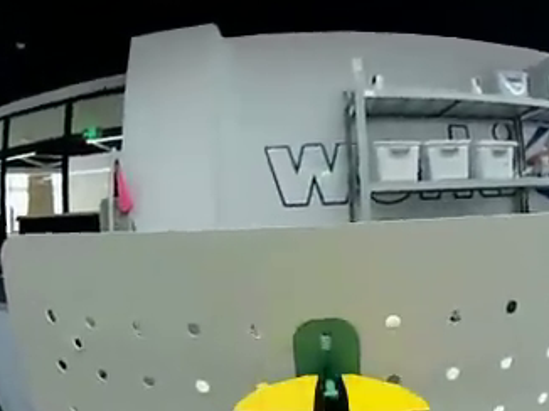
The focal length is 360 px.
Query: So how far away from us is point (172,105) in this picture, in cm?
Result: Around 263.9 cm.
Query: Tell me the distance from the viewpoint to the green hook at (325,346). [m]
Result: Maybe 0.123 m.
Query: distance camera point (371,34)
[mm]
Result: Estimated at 2635 mm.
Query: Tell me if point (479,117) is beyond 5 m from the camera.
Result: no
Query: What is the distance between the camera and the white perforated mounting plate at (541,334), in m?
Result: Looks like 0.115 m.
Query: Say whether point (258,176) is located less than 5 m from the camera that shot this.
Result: yes
